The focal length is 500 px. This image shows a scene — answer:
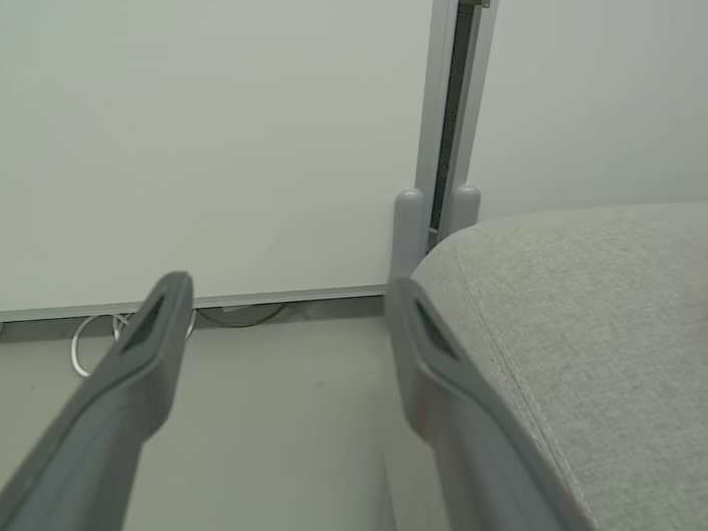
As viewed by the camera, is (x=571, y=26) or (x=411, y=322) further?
(x=571, y=26)

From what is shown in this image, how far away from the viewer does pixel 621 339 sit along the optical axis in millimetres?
275

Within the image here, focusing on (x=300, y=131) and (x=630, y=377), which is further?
(x=300, y=131)

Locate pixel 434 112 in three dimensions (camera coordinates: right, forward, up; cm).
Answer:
(10.1, 64.4, 19.7)

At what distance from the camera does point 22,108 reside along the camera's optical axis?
1.778 feet

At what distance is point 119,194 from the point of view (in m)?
0.625

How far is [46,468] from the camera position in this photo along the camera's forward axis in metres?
0.058

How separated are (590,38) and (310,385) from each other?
1.893 feet

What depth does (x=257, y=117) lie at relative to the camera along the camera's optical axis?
0.603m

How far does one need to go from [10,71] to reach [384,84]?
17.53 inches

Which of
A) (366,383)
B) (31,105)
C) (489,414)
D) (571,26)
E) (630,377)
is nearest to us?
(489,414)

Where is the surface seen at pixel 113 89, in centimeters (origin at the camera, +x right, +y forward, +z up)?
(-28.9, 55.2, 21.2)

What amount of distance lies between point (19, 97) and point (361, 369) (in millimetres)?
581

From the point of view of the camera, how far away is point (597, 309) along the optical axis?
0.978ft

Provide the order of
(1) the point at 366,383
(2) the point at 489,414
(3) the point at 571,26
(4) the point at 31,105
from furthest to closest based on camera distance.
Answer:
(1) the point at 366,383
(3) the point at 571,26
(4) the point at 31,105
(2) the point at 489,414

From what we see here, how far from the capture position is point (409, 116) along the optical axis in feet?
2.100

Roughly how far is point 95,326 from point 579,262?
0.746 meters

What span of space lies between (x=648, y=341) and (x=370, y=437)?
432mm

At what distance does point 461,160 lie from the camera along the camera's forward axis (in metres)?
0.689

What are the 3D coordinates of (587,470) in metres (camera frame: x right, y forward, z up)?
(0.101, 0.225, -0.089)

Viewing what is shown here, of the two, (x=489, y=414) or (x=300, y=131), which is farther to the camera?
(x=300, y=131)

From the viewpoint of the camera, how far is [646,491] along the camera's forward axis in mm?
209

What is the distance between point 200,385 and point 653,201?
0.722 meters
